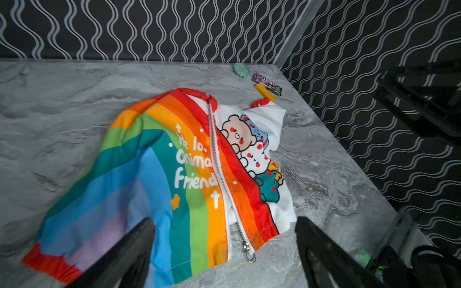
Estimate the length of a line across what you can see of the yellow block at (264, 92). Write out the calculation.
True size: about 9.3 cm
Opposite edges: (256, 84), (273, 101)
Size in the image = sqrt((273 - 256)^2 + (101 - 84)^2) = 24 px
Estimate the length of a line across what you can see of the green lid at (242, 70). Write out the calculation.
True size: about 7.0 cm
Opposite edges: (234, 64), (248, 75)
Size in the image = sqrt((248 - 234)^2 + (75 - 64)^2) = 18 px
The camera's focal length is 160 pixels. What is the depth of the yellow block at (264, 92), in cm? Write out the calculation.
Depth = focal length * true size / size in the image = 160 * 9.3 / 24 = 62.0 cm
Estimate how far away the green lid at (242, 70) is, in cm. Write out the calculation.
Depth = focal length * true size / size in the image = 160 * 7.0 / 18 = 62.2 cm
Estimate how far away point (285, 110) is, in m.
0.567
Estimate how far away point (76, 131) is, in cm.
32.4
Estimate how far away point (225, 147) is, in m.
0.397
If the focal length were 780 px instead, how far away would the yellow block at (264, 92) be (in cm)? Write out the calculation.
Depth = focal length * true size / size in the image = 780 * 9.3 / 24 = 302.3 cm
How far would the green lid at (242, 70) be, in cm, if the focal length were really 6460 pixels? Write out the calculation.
Depth = focal length * true size / size in the image = 6460 * 7.0 / 18 = 2512.2 cm
